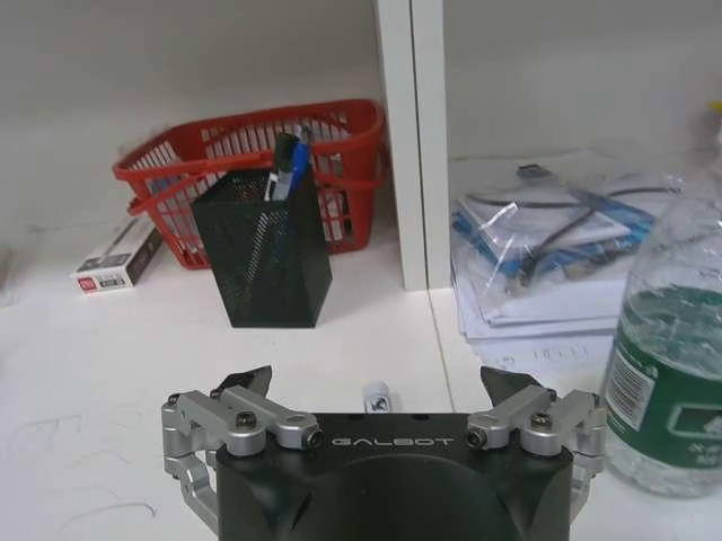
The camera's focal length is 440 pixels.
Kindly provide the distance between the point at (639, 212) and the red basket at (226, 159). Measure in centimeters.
Best guess: 35.6 centimeters.
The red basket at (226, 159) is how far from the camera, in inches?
The camera is 14.3 inches from the red basket at (226, 159).
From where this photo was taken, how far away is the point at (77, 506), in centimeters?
That's 24.2 centimeters.
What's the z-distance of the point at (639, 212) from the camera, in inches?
I'd estimate 15.0 inches.
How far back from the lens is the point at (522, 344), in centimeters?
About 30.0 centimeters.
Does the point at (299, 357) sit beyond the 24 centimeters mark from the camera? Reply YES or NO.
YES
